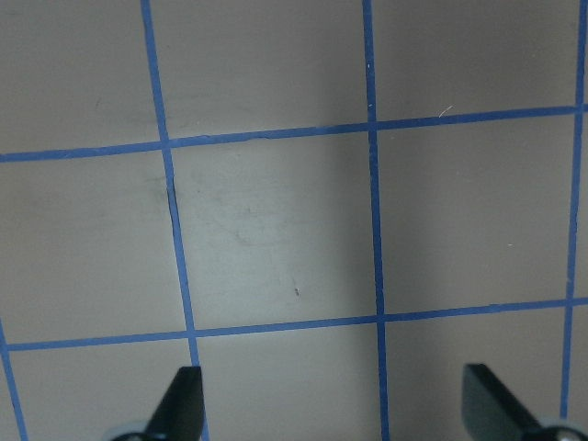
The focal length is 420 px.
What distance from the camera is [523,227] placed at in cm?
51.7

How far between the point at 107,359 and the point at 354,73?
1.531ft

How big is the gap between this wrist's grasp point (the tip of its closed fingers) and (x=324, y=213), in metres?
0.357

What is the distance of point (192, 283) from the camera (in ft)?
1.725

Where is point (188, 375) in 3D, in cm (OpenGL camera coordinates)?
(-3.6, -5.1, -13.8)

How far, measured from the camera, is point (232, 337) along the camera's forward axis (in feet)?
1.775

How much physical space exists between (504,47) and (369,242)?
0.268 metres

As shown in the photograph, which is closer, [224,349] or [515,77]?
[515,77]

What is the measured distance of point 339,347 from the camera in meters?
0.546

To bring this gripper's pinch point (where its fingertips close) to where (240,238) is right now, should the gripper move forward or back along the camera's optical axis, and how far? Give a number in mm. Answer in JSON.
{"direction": "forward", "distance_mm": 355}

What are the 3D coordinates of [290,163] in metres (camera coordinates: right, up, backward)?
(-0.009, 0.066, -0.498)

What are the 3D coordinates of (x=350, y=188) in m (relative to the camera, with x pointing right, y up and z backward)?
(0.062, 0.037, -0.505)

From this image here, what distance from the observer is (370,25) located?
0.469 meters

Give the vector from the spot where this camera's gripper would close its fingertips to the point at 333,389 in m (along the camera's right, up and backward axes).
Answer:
(0.034, -0.164, -0.397)

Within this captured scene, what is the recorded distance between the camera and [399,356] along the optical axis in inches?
21.62

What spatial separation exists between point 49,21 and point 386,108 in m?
0.386

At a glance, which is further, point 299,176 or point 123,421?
point 123,421

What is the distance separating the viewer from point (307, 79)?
1.574 feet

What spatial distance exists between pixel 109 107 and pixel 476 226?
1.486 ft

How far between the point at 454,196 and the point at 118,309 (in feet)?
1.429

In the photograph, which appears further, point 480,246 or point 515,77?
point 480,246

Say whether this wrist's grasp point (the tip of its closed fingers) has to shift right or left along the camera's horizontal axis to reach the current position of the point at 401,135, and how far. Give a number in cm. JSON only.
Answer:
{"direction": "right", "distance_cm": 10.8}

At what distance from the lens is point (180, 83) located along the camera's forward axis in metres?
0.479

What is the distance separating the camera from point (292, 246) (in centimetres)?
51.9

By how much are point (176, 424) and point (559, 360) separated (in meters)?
0.591
